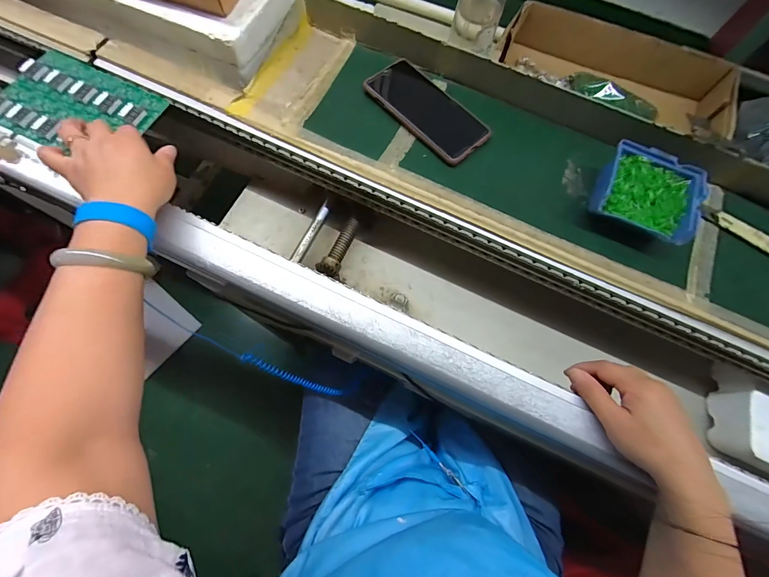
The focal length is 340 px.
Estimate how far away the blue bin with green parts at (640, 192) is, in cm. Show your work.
Endpoints: (599, 175), (701, 215)
Actual size ≈ 12.3 cm
Size in the image = √((701 − 599)² + (215 − 175)²) = 110 px
Distance = focal length × actual size ÷ size in the image = 340 × 12.3 ÷ 110 = 38.0 cm
